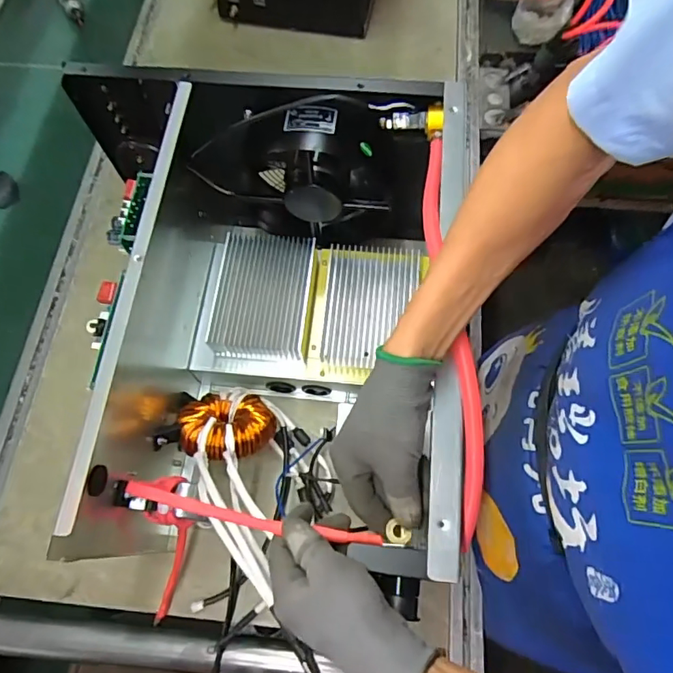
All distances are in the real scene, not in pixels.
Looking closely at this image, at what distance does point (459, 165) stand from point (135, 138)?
0.422 metres

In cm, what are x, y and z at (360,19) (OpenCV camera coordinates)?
(4.7, -62.1, 98.7)

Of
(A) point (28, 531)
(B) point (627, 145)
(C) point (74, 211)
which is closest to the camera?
(B) point (627, 145)

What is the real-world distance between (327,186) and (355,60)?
0.425m

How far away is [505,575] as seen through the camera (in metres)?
0.463

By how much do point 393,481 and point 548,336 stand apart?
211 mm

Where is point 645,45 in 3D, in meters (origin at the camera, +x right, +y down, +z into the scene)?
(0.171, -0.161, 0.278)

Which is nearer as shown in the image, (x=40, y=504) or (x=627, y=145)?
(x=627, y=145)

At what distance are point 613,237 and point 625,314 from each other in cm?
150.0

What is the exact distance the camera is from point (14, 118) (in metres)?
1.040

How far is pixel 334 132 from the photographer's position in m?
0.590

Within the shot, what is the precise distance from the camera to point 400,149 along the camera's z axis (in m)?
0.605

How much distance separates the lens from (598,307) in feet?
1.132

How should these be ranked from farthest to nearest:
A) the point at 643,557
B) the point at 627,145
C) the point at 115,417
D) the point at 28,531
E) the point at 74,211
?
1. the point at 74,211
2. the point at 28,531
3. the point at 115,417
4. the point at 627,145
5. the point at 643,557

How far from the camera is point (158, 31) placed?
0.984 metres

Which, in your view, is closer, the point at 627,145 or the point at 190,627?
the point at 627,145

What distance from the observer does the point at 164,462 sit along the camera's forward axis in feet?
2.166

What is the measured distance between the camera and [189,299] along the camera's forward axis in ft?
2.228

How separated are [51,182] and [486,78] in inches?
32.05

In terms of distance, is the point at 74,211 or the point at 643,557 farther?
the point at 74,211

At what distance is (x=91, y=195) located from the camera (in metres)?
0.863

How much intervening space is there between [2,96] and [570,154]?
112.0cm

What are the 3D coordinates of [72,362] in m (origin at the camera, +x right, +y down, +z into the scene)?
(-0.393, 0.038, 0.748)
